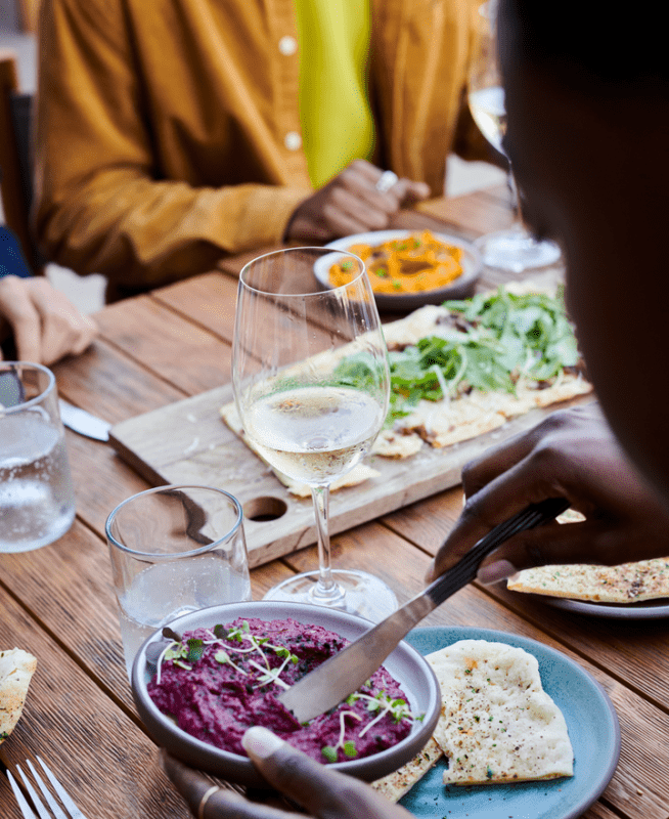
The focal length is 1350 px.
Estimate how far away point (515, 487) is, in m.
0.694
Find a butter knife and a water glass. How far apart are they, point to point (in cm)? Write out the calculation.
Butter knife: pixel (401, 622), depth: about 63.9 cm
Water glass: pixel (175, 557), depth: about 68.4 cm
Gap in the image plane: about 11.6 cm
Depth gap = 68.4 - 63.9 = 4.5 cm
Total distance = sqrt(gap in the image plane^2 + depth gap^2) = sqrt(11.6^2 + 4.5^2) = 12.4 cm
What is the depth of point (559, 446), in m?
0.686
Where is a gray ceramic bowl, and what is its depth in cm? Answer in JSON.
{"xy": [316, 615], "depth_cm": 66.7}
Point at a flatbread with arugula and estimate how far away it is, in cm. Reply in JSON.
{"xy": [463, 371], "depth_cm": 101.4}
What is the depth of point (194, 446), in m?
0.957
